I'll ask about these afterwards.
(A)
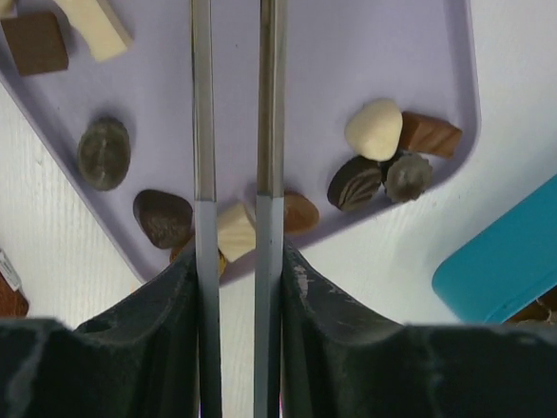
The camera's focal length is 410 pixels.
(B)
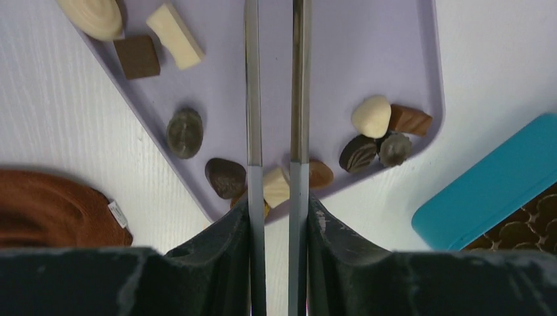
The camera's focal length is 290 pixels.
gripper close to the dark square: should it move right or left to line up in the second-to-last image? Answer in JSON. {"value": "left"}
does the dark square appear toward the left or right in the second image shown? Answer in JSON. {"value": "left"}
